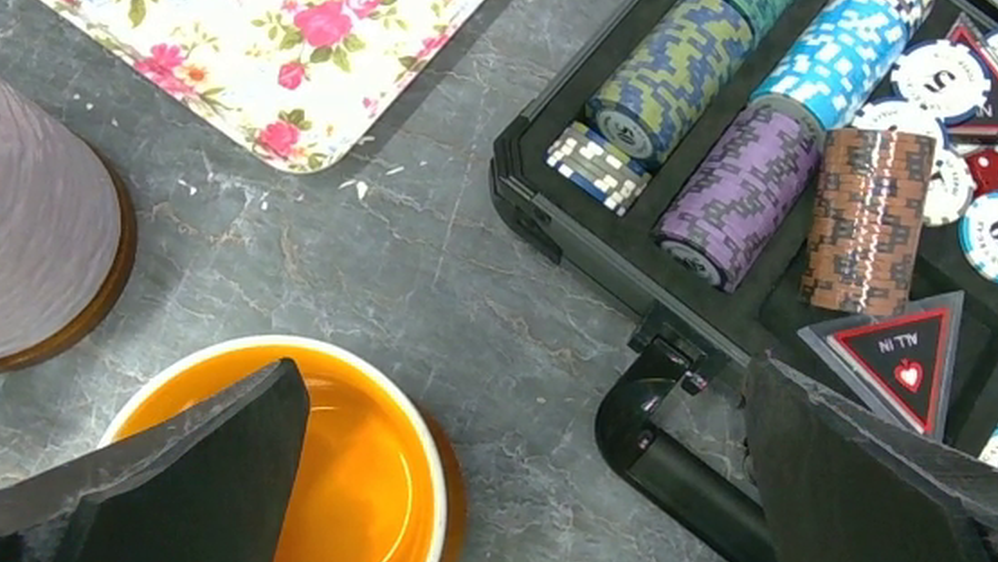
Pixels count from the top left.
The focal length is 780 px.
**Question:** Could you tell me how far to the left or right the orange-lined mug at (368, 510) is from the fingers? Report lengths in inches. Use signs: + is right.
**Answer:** -2.4

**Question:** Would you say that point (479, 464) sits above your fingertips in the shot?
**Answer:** no

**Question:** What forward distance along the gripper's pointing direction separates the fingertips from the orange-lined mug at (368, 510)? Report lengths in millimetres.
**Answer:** 43

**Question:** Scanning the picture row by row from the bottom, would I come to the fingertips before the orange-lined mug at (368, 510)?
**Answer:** no

